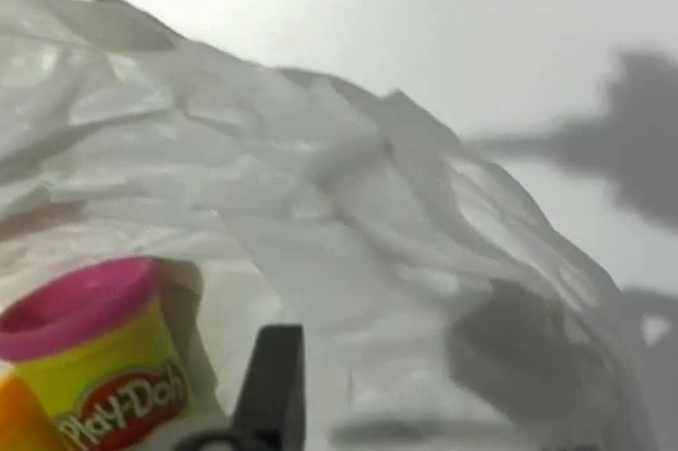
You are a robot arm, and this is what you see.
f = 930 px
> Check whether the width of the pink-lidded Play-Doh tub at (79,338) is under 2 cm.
No.
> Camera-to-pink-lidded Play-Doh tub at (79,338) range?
25.4 cm.
